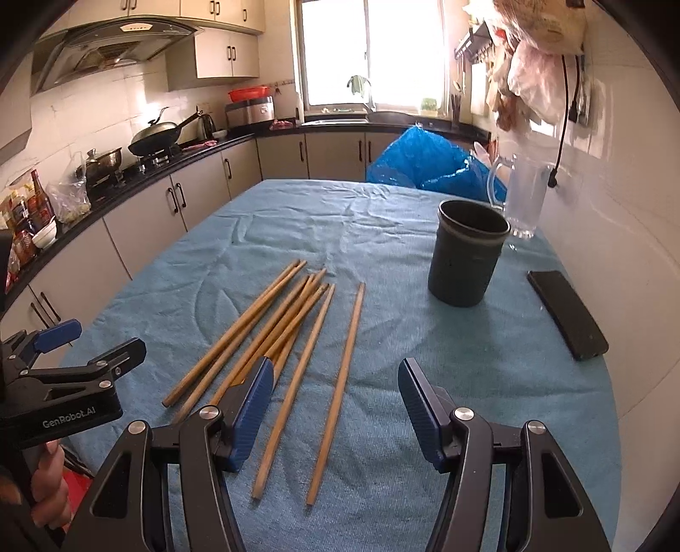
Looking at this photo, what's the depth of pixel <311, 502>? 13.4 cm.
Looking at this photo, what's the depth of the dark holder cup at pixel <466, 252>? 23.0 cm.
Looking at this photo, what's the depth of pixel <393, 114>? 129.8 cm.
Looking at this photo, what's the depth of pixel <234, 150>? 129.3 cm.
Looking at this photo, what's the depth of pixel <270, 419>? 18.7 cm.
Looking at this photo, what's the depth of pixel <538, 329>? 23.8 cm.
